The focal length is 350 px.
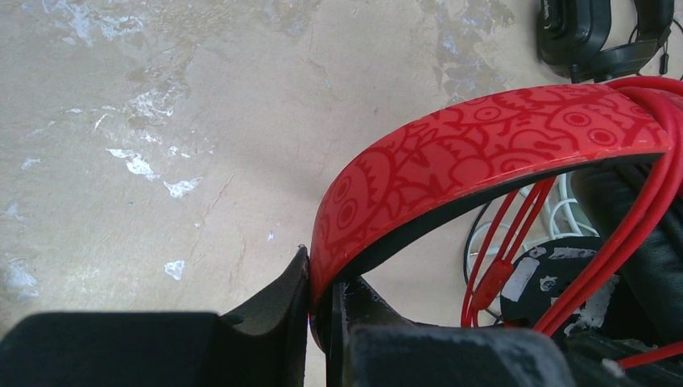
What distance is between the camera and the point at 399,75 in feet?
1.13

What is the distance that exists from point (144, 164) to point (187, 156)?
0.111 feet

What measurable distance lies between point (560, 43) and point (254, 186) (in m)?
0.34

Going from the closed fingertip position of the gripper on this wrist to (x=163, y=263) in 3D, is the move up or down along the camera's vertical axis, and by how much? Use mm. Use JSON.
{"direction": "down", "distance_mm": 32}

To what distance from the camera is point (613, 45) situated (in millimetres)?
419

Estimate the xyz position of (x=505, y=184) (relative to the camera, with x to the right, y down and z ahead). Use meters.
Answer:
(0.037, -0.003, 0.080)

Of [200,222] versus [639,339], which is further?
[200,222]

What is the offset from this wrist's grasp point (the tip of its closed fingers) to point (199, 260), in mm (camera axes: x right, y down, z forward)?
(-122, 31, 154)

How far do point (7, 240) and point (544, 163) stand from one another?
0.36m

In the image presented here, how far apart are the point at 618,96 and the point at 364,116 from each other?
0.848 feet

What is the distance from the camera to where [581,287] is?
0.11m

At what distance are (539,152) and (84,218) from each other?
323 millimetres

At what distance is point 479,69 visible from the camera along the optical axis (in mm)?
370

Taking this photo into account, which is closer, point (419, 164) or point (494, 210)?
point (419, 164)

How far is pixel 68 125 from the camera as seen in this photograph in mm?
268

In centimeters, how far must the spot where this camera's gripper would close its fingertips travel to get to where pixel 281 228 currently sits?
18.1

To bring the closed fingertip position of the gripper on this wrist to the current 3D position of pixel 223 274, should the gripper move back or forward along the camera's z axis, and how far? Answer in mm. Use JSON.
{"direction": "forward", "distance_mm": 161}

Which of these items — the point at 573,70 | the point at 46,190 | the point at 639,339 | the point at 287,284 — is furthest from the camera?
the point at 573,70

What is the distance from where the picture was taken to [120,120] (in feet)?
0.91

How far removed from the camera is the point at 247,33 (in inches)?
11.87

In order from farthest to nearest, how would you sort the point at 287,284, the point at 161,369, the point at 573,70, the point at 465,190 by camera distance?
the point at 573,70
the point at 287,284
the point at 465,190
the point at 161,369

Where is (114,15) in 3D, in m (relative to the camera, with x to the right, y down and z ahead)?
(-0.185, -0.144, 0.272)

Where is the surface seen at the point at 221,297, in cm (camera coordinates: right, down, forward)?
(-11.2, 9.0, 31.0)

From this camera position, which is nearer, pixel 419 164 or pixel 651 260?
pixel 419 164

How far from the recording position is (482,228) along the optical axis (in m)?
0.38

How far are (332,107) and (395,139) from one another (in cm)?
23.8

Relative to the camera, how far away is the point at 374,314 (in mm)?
83
